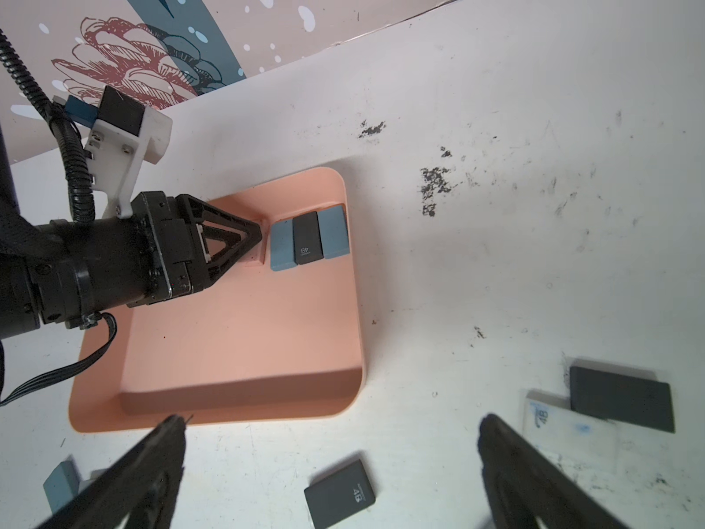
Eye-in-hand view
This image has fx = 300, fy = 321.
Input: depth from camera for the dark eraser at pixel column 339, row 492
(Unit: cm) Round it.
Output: 21 centimetres
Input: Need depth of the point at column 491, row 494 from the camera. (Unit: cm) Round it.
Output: 9 centimetres
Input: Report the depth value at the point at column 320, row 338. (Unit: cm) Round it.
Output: 25 centimetres
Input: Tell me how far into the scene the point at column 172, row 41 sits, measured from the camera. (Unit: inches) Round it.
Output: 15 inches
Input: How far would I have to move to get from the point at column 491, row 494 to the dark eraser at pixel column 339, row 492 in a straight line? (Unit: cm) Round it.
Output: 15 centimetres
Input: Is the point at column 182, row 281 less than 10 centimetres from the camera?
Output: No
